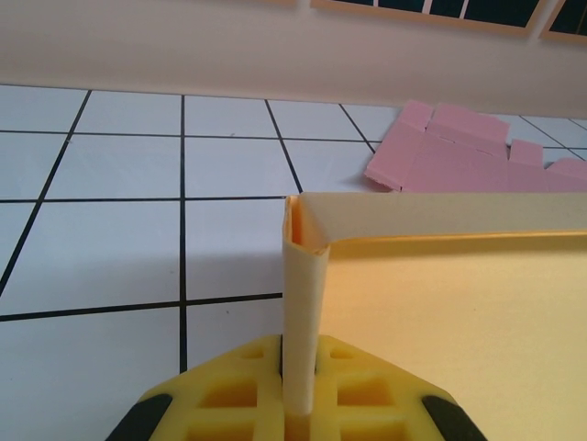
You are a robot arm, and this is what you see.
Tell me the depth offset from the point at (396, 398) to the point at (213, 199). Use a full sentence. How much farther the point at (213, 199) is than the point at (396, 398) from the camera: 22.8 cm.
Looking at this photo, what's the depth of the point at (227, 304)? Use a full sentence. Looking through the camera, the point at (227, 304) is about 21.9 cm away.
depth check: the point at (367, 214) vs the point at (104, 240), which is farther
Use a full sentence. Of the point at (367, 214) and the point at (104, 240), the camera is farther from the point at (104, 240).
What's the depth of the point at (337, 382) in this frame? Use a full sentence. The point at (337, 382) has a depth from the camera of 7.1 cm.
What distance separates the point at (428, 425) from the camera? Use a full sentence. The camera sees the point at (428, 425) at a depth of 5.5 cm.
